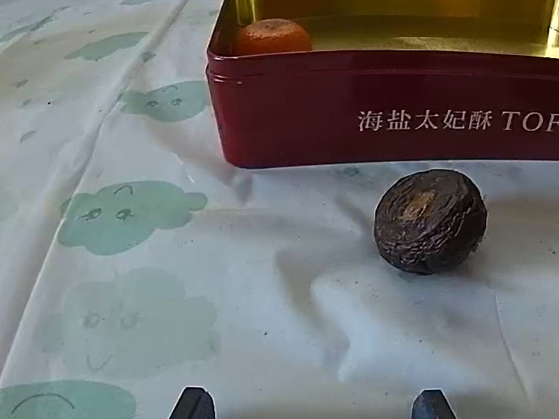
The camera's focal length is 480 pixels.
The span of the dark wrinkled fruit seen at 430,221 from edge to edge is 3.7 centimeters.
